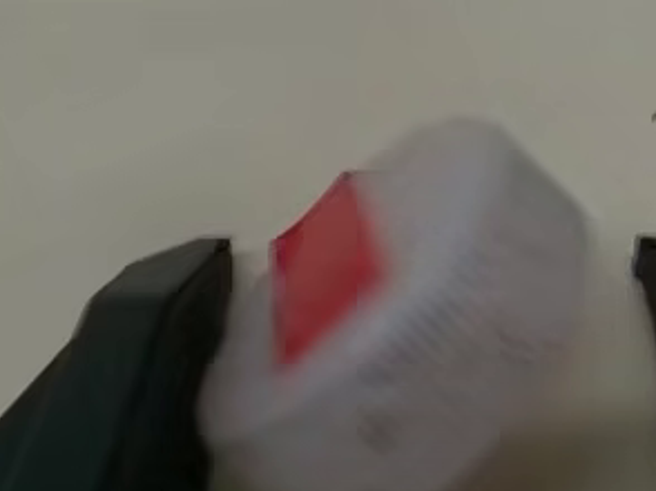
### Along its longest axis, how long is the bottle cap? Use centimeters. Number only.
4.2

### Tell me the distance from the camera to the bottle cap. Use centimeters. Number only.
7.1

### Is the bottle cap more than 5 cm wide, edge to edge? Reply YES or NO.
NO

